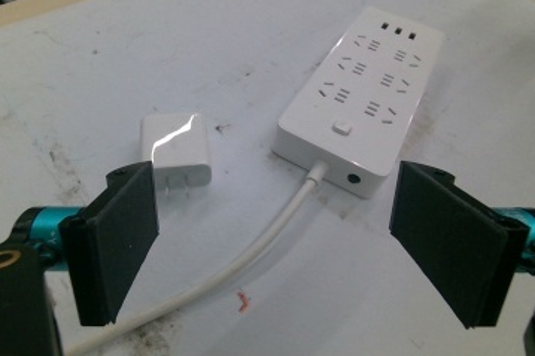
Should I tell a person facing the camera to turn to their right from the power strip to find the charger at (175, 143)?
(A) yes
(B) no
A
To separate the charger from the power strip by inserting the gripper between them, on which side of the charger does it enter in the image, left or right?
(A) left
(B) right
B
